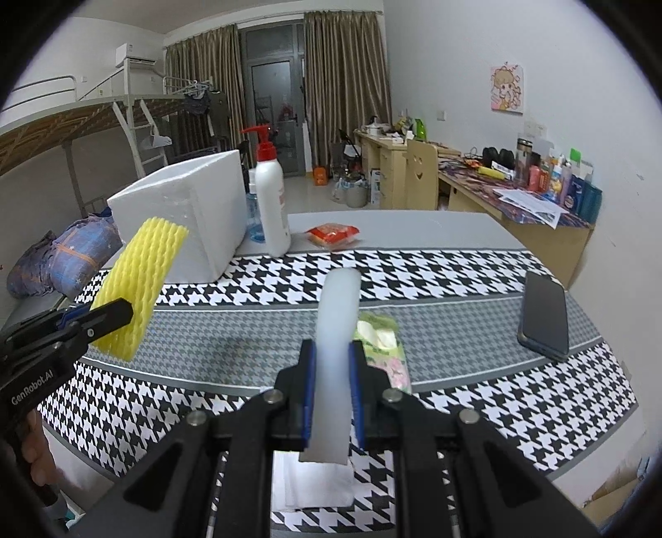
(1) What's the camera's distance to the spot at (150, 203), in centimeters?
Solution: The spot at (150, 203) sits about 26.1cm away.
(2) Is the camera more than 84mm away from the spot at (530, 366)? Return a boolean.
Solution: true
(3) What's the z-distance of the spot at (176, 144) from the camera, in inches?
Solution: About 118.8in.
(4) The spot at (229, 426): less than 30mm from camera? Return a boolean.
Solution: false
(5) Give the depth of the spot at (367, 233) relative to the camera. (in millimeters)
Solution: Somewhere near 437mm.
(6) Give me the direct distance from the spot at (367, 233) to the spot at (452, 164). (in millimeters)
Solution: ~823mm
